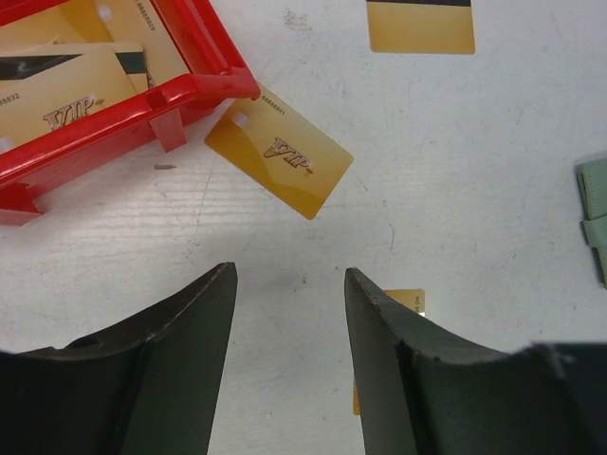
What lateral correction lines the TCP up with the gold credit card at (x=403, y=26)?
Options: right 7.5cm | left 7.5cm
right 7.5cm
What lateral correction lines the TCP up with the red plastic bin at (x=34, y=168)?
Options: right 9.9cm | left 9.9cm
left 9.9cm
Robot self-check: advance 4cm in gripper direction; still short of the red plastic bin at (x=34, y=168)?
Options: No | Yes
No
